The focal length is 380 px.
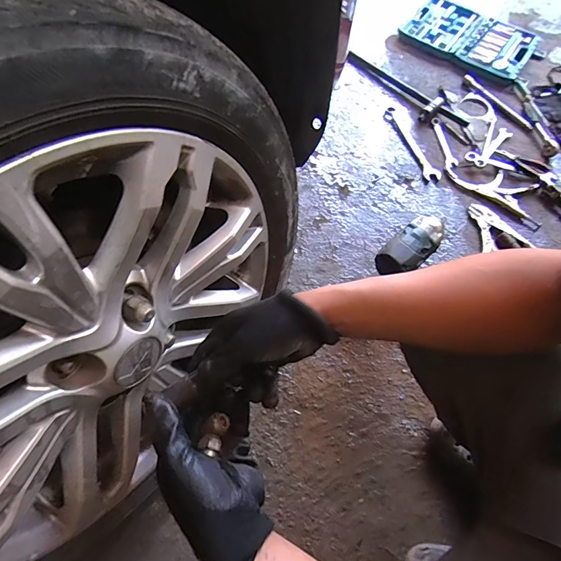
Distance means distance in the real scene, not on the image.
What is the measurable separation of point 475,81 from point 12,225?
1.23 meters

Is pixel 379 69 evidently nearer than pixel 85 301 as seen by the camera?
No

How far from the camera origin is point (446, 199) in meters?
0.91

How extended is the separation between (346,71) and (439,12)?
0.42 meters

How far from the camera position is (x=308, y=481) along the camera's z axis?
0.64 m

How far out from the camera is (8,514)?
304mm

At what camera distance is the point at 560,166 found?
3.069ft

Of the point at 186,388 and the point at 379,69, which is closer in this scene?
the point at 186,388

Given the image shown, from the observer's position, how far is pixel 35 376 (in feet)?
1.00

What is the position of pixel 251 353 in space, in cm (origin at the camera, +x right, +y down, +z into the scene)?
(-2.5, 6.4, 33.0)

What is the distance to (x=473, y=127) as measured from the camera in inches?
39.35

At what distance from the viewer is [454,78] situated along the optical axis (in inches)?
42.28

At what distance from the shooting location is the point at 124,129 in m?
0.24

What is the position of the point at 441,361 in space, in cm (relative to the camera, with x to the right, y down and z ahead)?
(16.1, 8.1, 37.2)

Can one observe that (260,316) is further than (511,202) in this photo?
No

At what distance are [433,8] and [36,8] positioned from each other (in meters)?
1.39

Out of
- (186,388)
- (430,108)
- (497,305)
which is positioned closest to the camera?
(497,305)

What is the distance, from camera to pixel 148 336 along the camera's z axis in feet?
1.16

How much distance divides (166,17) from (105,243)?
0.16 m

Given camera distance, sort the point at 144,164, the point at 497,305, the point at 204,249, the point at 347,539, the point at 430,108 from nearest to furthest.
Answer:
the point at 144,164, the point at 497,305, the point at 204,249, the point at 347,539, the point at 430,108

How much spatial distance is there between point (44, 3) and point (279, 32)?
0.23 m

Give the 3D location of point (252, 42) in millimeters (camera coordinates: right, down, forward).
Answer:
(-27, -234, 372)
